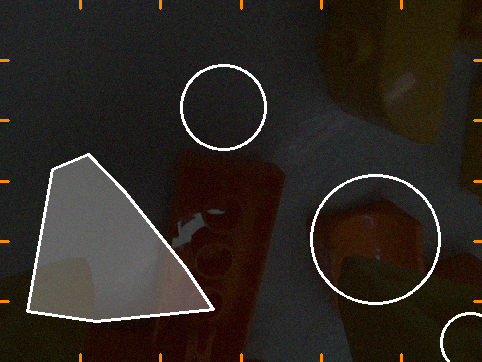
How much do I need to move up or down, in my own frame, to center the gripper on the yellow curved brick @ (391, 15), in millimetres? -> up 58
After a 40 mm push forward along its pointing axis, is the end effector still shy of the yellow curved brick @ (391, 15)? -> no
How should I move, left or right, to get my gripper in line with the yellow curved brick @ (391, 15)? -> right
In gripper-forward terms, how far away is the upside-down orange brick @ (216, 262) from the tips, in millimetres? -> 24
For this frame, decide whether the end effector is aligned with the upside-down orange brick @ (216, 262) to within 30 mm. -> yes
